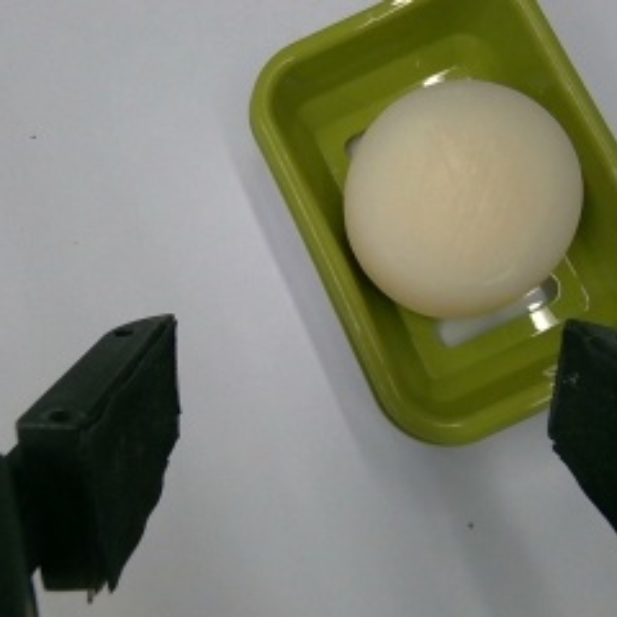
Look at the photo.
- Suppose the glossy green soap dish @ <615, 276> gets flicked horizontally so it crosses the whole picture before leaving. Does it go right or left?
[a] right
[b] left
- [b] left
- If you kept only the pixel columns with index below width / 2, would the smooth round cream soap still be visible?
[a] no
[b] yes
- [a] no
- In a right-to-left scan of the image, is the smooth round cream soap met before or after the midpoint?
[a] before
[b] after
- [a] before
